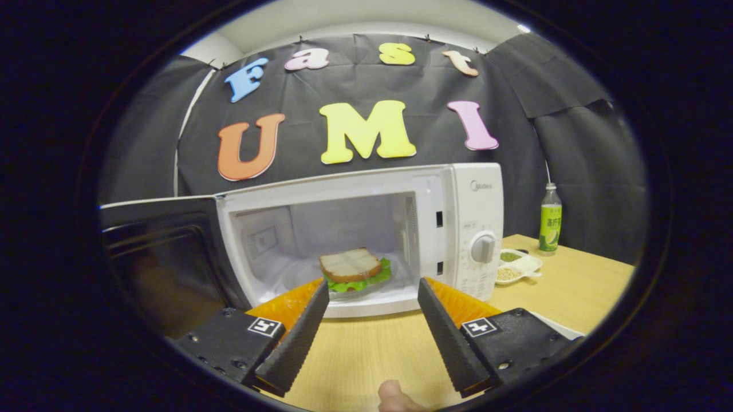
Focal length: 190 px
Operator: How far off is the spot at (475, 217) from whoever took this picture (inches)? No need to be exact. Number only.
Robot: 8
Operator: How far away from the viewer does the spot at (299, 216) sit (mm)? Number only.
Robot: 492
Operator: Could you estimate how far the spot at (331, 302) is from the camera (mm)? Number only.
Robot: 258
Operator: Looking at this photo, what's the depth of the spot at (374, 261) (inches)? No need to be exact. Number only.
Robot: 12
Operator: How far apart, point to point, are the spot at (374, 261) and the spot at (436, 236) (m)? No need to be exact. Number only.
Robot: 0.13
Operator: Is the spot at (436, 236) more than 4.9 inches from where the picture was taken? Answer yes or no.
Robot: yes
